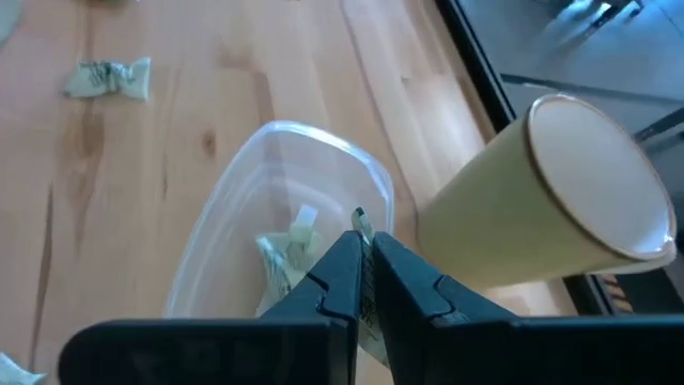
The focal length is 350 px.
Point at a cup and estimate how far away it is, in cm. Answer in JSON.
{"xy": [552, 210], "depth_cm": 15.7}
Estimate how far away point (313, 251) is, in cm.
21.9
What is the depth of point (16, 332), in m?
0.156
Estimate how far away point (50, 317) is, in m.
0.162
